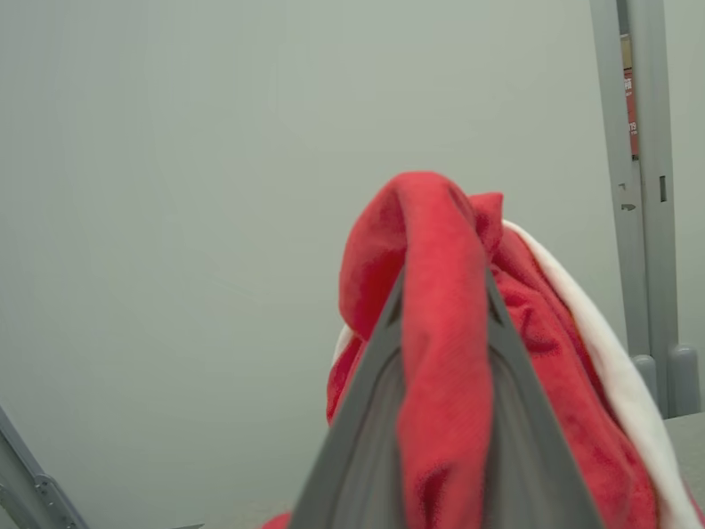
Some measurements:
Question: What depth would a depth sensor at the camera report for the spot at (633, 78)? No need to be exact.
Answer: about 17 inches

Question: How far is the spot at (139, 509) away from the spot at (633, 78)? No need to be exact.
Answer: about 40 inches

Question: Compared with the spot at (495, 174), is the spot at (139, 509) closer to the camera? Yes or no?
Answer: no

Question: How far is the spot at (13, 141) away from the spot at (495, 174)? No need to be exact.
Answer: about 24 inches

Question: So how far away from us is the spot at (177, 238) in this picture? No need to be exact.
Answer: about 24 inches

